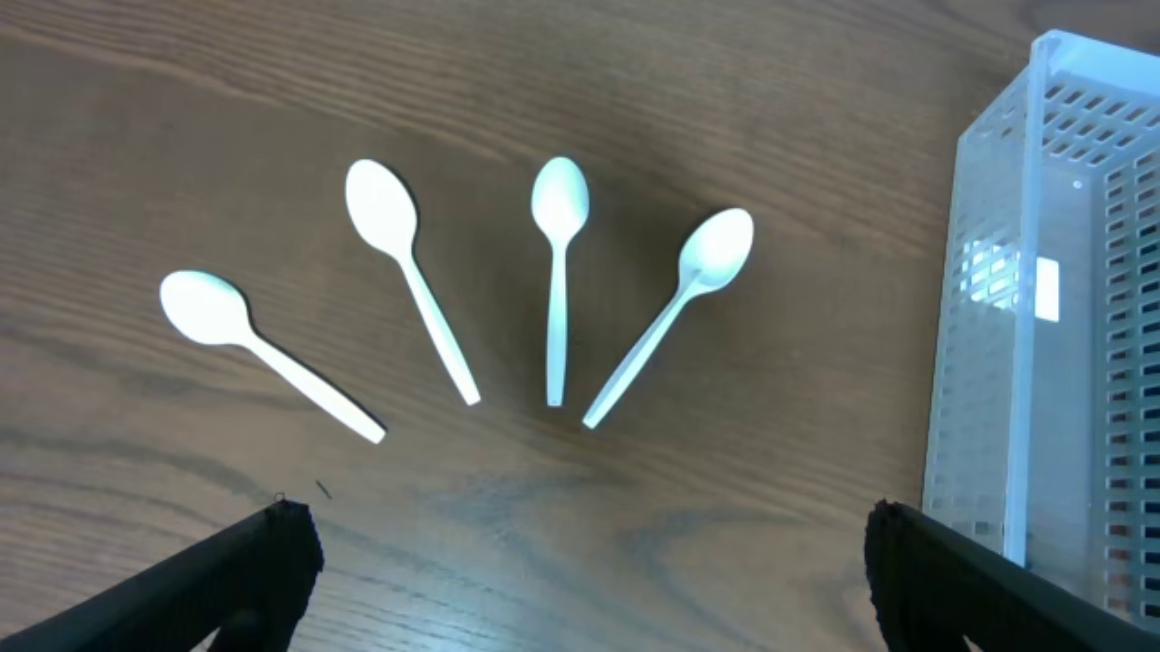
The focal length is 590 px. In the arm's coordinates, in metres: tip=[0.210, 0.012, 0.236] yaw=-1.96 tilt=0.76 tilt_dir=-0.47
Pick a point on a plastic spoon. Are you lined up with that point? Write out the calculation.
Plastic spoon: pixel (381, 205)
Spot straight below the gripper: (546, 517)
Gap right in the image ≈ -0.108 m
Gap up in the image ≈ 0.184 m
Image right, in the arm's axes = (cos(yaw), sin(yaw)) = (cos(-1.96), sin(-1.96)) = (-0.379, -0.925)
Image up, in the arm's axes = (-sin(yaw), cos(yaw)) = (0.925, -0.379)
Move = gap right × image right + gap up × image up = -0.108 × (-0.379, -0.925) + 0.184 × (0.925, -0.379) = (0.211, 0.030) m
Target = tip + move = (0.210, 0.012) + (0.211, 0.030) = (0.421, 0.042) m
Distance to move = √(0.211² + 0.030²) = 0.213 m
Lined up (within 0.02 m)? 0.213 ≥ 0.02, so no
